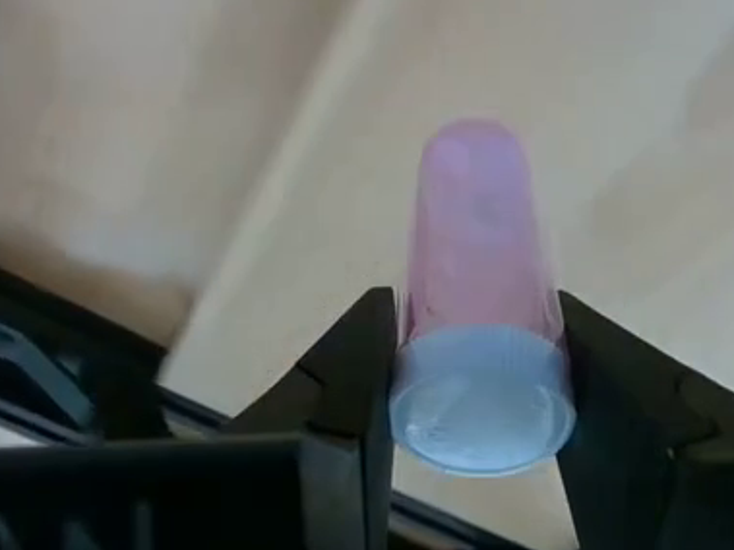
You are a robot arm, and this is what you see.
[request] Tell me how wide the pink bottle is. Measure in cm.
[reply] 2.3 cm
